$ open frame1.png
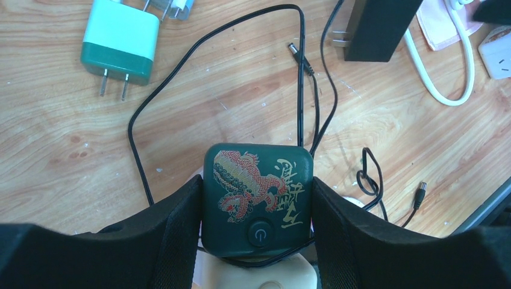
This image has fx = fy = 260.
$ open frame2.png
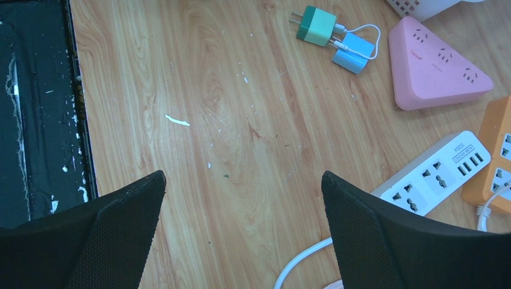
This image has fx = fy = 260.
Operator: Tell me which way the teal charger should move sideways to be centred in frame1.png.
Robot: Right
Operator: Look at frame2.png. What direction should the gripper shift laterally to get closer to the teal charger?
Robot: Right
